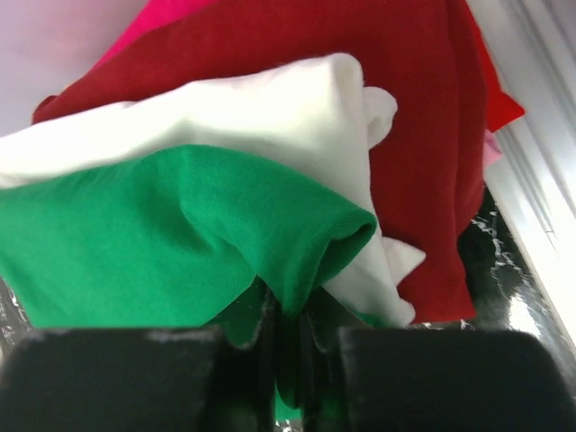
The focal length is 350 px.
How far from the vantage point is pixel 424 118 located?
0.465ft

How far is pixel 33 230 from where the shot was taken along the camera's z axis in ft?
0.60

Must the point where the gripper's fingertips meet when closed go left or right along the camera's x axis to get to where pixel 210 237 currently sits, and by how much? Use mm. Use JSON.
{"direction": "left", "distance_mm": 30}

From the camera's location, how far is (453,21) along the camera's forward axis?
0.430 ft

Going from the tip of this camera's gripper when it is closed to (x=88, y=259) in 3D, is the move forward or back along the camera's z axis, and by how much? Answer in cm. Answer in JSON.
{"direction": "forward", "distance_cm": 2.6}

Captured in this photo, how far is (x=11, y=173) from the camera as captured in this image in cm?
19.9

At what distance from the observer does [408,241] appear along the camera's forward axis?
0.612 feet

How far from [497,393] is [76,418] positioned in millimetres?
36

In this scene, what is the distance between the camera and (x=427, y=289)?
211mm

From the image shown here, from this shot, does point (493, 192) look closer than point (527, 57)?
No

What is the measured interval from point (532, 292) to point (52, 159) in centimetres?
29.9

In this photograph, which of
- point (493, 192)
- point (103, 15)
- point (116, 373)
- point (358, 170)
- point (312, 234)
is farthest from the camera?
point (103, 15)

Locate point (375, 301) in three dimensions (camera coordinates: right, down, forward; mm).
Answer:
(42, 41, 176)

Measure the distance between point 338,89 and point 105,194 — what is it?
110 mm

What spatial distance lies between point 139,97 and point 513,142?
22.0cm

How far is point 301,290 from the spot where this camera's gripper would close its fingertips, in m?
0.05

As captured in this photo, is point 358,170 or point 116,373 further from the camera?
point 358,170

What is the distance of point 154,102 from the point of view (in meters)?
0.15

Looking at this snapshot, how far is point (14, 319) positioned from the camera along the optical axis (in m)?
0.66

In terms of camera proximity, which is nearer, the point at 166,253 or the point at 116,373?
the point at 116,373

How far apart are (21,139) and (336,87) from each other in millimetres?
181

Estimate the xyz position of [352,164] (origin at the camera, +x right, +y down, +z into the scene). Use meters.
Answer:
(0.021, -0.019, 0.122)

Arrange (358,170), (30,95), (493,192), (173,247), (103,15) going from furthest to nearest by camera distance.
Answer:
(30,95)
(103,15)
(493,192)
(173,247)
(358,170)

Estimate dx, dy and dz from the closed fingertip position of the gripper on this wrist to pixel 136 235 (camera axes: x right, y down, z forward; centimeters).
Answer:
(-6.6, -1.3, 0.4)

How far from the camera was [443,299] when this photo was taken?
0.715 ft

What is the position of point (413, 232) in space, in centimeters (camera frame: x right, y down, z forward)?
(6.3, 0.7, 18.2)
